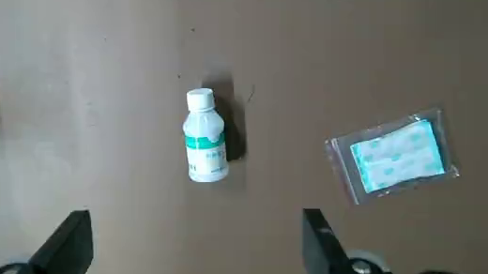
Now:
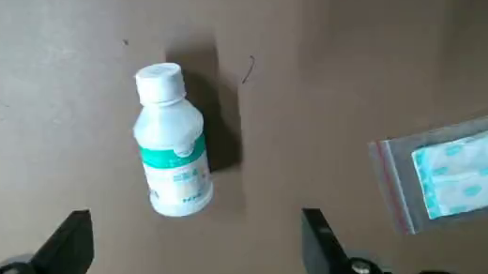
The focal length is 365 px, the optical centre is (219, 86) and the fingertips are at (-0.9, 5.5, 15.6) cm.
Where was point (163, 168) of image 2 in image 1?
[200, 149]
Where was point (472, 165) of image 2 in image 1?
[386, 154]
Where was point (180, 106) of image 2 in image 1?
[212, 112]
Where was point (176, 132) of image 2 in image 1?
[209, 127]
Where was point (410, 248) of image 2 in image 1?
[356, 216]
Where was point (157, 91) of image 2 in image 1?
[199, 102]
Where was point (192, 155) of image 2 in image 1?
[218, 142]
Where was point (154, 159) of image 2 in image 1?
[194, 143]
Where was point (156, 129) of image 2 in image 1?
[197, 124]
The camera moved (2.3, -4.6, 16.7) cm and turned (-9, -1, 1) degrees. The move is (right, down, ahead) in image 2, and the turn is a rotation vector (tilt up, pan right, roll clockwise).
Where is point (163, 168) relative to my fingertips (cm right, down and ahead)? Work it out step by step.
Match in image 1: (200, 149)
Lens distortion: small
With the camera's turn undone = (200, 149) rotated by (9, 1, -1) degrees = (207, 91)
Shift in y = 91 - 168 = -77 px
Pixels from centre = 91 - 86 = 5 px
Depth = (focal length * move down - pixels from centre * move ahead) / shift = (365 * (-4.6) - 5 * 16.7) / (-77) = (-1679 - 83.5) / (-77) = -1762.5 / (-77) = 22.9 cm
Right of the camera = (x - centre x) * depth / focal length = (163 - 219) * 22.9 / 365 = -3.5 cm
Down from the camera = (y - centre y) * depth / focal length = (168 - 86) * 22.9 / 365 = 5.1 cm
From the fingertips = (right, down, depth) - fingertips = (-3.5, 5.1, 22.9) - (-0.9, 5.5, 15.6) = (-2.6, -0.4, 7.3) cm
If I closed now, would that point be between the fingertips? no
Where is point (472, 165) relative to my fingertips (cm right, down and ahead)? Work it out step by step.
Match in image 1: (386, 154)
Lens distortion: small
With the camera's turn undone = (386, 154) rotated by (9, 1, -1) degrees = (392, 93)
Shift in x = 392 - 472 = -80 px
Pixels from centre = 392 - 219 = 173 px
Depth = (focal length * move right - pixels from centre * move ahead) / shift = (365 * 2.3 - 173 * 16.7) / (-80) = (839.5 - 2889.1) / (-80) = -2049.6 / (-80) = 25.6 cm
Right of the camera ~ 18.0 cm
Down from the camera ~ 5.7 cm
From the fingertips = (right, down, depth) - fingertips = (18.0, 5.7, 25.6) - (-0.9, 5.5, 15.6) = (18.9, 0.2, 10.0) cm
If I closed now, would that point be between the fingertips? no
